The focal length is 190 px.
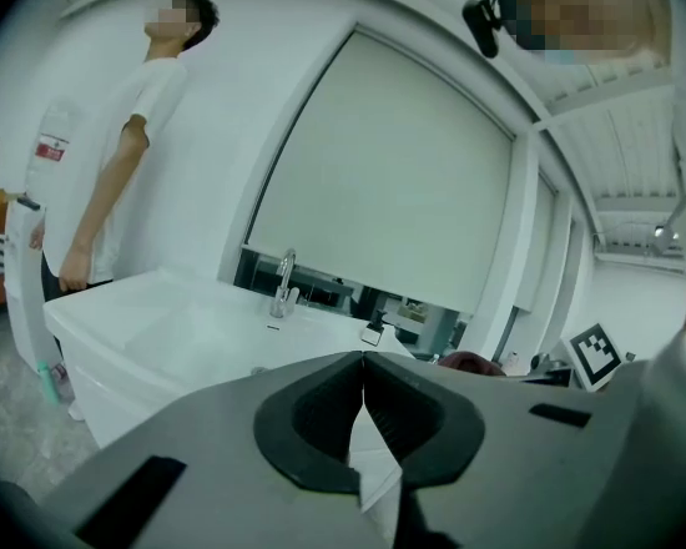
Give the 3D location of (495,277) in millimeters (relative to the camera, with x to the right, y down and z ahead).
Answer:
(1092, 36, 1115)

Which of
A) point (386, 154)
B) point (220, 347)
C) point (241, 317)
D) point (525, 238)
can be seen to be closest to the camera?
point (220, 347)

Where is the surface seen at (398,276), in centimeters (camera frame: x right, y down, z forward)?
(30.0, 1.2, 99.4)

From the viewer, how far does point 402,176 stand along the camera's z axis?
910mm

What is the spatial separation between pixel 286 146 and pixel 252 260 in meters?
0.636

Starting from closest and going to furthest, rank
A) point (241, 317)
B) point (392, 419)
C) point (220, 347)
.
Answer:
point (392, 419) → point (220, 347) → point (241, 317)

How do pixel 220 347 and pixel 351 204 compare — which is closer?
pixel 220 347

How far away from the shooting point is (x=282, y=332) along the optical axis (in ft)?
1.948

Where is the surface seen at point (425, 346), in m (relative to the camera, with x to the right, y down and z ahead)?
(0.748, 0.668, 1.583)

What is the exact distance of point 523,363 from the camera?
139.3 cm

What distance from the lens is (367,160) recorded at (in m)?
0.863

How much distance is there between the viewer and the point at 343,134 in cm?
81.9

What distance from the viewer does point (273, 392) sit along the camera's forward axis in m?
0.067

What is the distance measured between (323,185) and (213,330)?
74.5 centimetres

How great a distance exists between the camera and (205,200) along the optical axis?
604 millimetres

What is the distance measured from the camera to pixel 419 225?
97.4cm

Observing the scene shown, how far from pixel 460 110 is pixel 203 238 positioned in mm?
1721

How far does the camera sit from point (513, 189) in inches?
41.65

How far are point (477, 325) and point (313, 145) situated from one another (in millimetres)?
1552

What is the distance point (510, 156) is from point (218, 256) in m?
2.130

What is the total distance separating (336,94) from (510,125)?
148.1 cm

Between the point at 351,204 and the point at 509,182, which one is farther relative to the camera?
the point at 509,182

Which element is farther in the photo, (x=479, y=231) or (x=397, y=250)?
(x=479, y=231)
